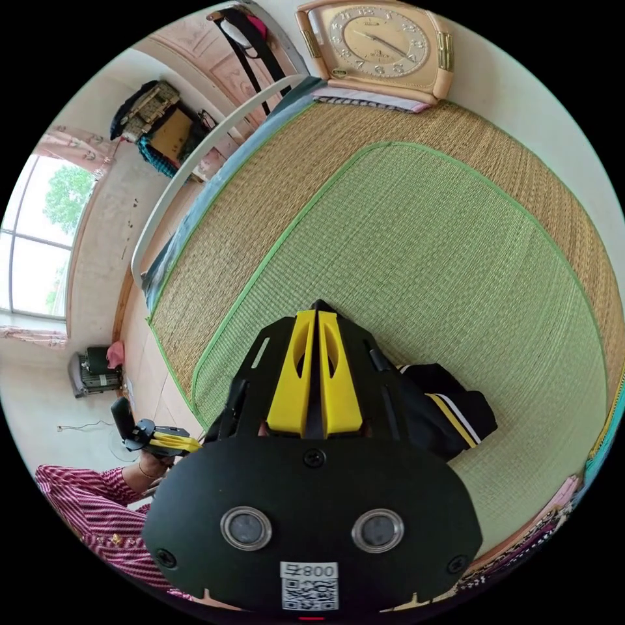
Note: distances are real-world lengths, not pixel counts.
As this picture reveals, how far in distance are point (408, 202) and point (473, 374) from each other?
304 mm

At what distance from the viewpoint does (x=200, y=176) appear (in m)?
1.338

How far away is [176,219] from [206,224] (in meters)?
1.968

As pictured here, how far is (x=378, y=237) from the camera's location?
0.279 m

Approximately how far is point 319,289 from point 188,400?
0.456 metres

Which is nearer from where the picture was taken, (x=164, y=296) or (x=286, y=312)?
(x=286, y=312)

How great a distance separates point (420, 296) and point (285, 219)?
294 mm

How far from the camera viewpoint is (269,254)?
1.146 feet

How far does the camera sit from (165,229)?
1.674 m

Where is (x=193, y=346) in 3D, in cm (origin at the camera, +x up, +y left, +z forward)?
(-7.3, 32.0, 41.3)

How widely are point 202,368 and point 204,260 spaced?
0.917 feet

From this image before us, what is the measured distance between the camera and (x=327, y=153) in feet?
1.050

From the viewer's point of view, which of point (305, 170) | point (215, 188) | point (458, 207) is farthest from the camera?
point (215, 188)

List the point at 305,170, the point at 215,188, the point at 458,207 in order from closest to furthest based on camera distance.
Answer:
the point at 458,207, the point at 305,170, the point at 215,188

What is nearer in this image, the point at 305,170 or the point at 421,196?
the point at 421,196

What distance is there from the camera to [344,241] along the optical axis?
0.300 metres

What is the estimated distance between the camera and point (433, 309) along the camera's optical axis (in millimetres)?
245

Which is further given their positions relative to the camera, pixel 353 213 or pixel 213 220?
pixel 213 220

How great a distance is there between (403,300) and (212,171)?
2.129 meters

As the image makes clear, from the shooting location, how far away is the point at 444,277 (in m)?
0.240

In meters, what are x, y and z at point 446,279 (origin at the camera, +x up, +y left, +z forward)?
(0.059, -0.201, 0.238)

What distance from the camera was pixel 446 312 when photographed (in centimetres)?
23.8

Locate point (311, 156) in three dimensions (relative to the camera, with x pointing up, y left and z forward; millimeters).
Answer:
(380, 11, 335)
